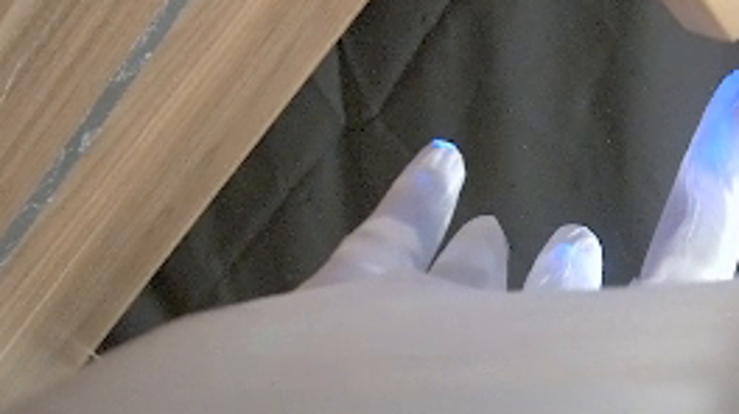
- depth of the spot at pixel (334, 166): 0.633 m
- the spot at pixel (130, 303) depth: 0.695 m
- the spot at pixel (622, 43) depth (from camera): 0.539 m
- nearer of the spot at pixel (20, 325) and the spot at pixel (71, 345): the spot at pixel (20, 325)
- the spot at pixel (130, 303) ↔ the spot at pixel (435, 48) distance: 0.367 m
- the spot at pixel (642, 62) distance from lens: 0.538 m
- the spot at pixel (435, 48) depth from viewpoint: 0.585 m
- dist the spot at pixel (20, 325) to the spot at pixel (642, 62): 0.509 m
